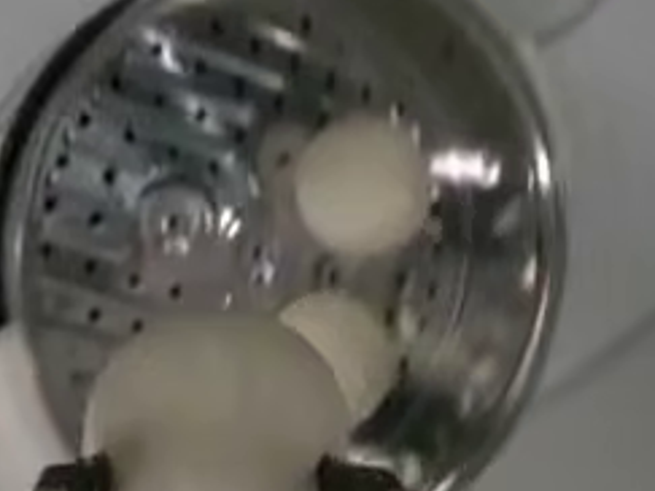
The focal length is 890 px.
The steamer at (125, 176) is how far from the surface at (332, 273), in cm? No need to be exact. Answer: 14 centimeters
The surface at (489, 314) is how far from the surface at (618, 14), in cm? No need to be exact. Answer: 40 centimeters
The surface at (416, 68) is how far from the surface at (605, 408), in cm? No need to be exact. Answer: 38 centimeters
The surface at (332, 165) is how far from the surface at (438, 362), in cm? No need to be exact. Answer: 14 centimeters
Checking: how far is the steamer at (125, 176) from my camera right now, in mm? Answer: 438 millimeters
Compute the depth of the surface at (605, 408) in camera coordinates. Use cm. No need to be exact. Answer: 77 centimeters
